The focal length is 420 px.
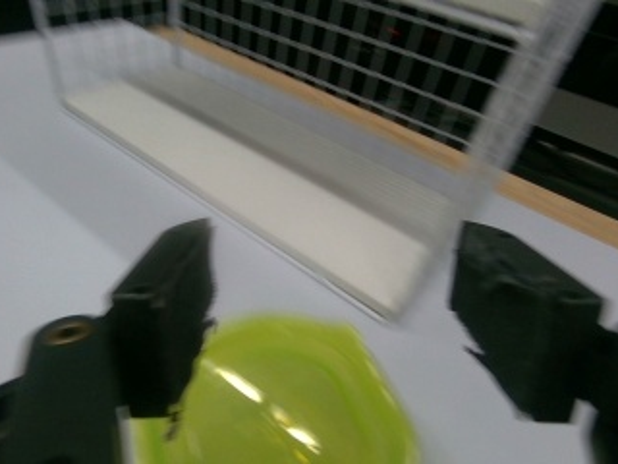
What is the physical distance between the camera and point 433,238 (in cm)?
34.0

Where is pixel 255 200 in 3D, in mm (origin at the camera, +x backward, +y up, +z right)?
(-342, 26, -43)

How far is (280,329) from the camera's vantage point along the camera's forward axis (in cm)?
25.8

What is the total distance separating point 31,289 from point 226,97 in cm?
30.0

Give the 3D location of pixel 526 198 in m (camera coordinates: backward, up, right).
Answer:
(-0.450, 0.036, 0.228)

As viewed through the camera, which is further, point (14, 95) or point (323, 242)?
point (14, 95)

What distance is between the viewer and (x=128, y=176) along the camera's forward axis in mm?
361

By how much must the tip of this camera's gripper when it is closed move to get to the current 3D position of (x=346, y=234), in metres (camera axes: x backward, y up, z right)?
(-0.213, 0.004, 0.025)

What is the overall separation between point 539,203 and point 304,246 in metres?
0.28

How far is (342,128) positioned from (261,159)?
0.455ft

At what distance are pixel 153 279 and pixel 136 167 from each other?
0.33 metres

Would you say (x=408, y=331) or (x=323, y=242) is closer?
(x=408, y=331)

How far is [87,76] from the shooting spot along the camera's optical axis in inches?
19.40

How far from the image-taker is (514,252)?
0.08 meters

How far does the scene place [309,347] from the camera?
25.2 cm

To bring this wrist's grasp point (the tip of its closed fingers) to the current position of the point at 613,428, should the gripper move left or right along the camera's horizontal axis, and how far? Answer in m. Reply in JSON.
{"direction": "right", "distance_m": 0.040}

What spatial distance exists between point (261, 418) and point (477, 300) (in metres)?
0.17

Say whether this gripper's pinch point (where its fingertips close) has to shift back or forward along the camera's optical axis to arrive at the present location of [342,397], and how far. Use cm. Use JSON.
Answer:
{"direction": "forward", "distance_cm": 12.1}

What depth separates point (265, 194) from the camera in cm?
34.9

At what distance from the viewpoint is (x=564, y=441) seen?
241 millimetres

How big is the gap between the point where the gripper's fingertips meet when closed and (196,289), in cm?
4.0

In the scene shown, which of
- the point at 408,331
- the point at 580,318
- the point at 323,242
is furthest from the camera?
the point at 323,242

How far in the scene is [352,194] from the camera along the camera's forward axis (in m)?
0.37

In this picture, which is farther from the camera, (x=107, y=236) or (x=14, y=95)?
(x=14, y=95)

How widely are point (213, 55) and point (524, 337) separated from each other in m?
0.63

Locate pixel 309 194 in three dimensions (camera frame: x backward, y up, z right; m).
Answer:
(-0.358, 0.032, 0.001)

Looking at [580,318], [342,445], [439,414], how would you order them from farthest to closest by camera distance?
[439,414] > [342,445] > [580,318]
